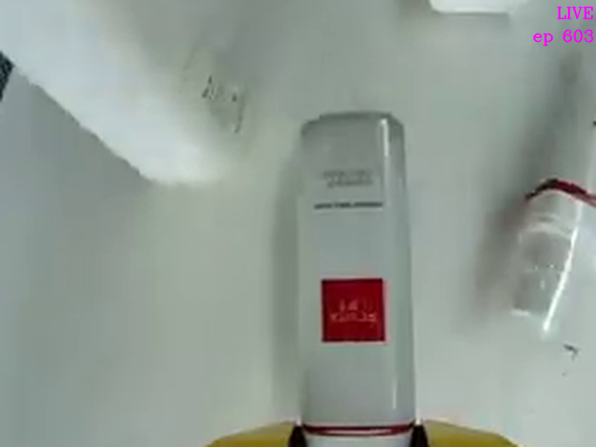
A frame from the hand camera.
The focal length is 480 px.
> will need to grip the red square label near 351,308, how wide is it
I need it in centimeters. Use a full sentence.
To fit around the red square label near 351,308, the fingers should spread 1.4 centimeters.
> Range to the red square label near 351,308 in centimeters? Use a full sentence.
Relative to the camera, the red square label near 351,308 sits at a depth of 10.5 centimeters.
